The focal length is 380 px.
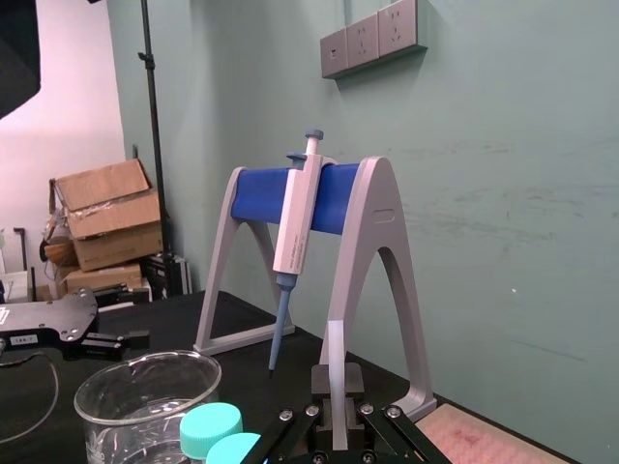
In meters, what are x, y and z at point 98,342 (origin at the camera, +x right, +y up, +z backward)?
(-0.205, -0.100, -0.360)

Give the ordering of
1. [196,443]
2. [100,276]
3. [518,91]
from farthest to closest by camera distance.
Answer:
1. [100,276]
2. [518,91]
3. [196,443]

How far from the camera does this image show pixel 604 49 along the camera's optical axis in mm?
506

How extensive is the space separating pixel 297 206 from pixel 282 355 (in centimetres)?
27.5

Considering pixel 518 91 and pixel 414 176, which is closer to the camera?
pixel 518 91

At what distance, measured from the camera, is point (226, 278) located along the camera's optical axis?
155.4cm

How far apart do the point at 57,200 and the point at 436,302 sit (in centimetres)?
189.8

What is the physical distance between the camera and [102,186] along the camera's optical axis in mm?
1734

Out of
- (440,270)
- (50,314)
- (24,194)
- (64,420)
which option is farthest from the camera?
(24,194)

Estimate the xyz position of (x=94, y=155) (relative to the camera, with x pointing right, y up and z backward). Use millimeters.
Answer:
(-1405, 533, -2424)

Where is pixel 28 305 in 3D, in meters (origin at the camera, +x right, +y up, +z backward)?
(-0.291, -0.069, -0.386)

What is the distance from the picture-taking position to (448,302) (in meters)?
0.740

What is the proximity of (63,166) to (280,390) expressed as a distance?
2481 mm

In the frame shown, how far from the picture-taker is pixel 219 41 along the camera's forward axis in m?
1.327

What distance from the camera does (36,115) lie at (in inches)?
87.22

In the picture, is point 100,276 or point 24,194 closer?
point 100,276

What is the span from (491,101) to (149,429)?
65.7cm

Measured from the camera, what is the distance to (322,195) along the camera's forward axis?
38.4 centimetres

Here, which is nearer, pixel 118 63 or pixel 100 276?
pixel 100 276

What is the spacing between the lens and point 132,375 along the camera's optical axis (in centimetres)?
29.8

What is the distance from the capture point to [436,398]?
0.432 m

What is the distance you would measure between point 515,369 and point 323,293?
0.503 m

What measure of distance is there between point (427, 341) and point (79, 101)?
251.4 centimetres
